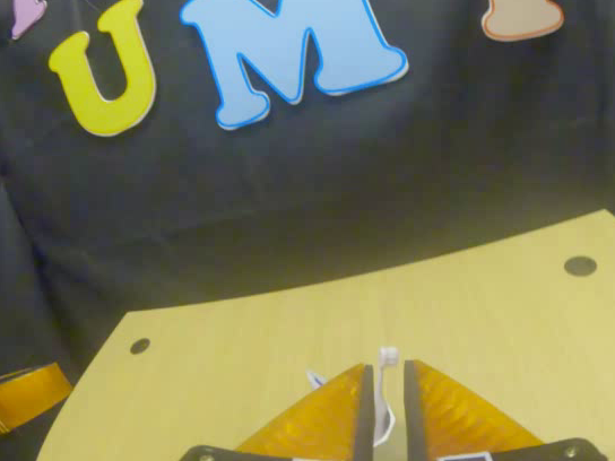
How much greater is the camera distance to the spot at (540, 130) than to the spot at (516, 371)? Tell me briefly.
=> About 13.2 centimeters further away.
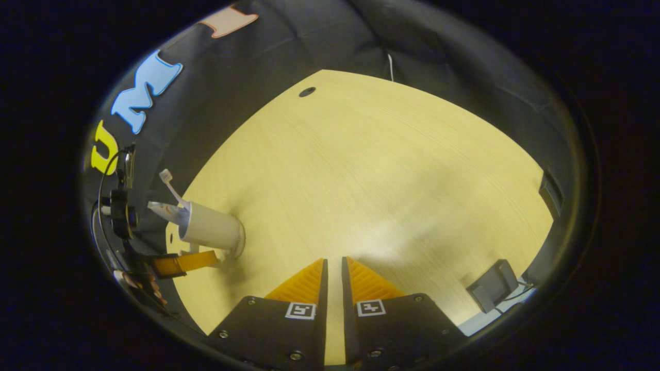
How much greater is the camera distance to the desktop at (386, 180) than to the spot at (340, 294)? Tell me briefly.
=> About 2.7 centimeters further away.
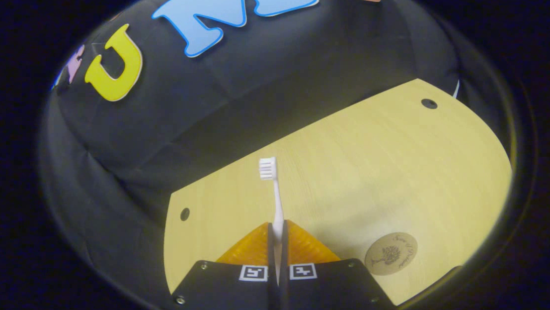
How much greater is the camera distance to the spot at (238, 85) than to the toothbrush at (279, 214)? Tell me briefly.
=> About 23.6 centimeters further away.
